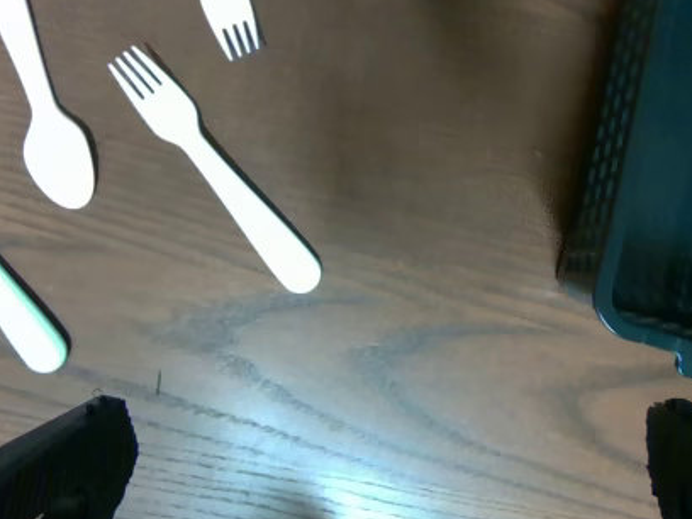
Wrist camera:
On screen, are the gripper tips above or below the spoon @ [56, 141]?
below

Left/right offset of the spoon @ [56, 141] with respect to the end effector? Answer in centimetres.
left: 17.7 cm

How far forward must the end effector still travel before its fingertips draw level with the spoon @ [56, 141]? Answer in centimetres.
21.7 cm

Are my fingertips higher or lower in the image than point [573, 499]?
higher

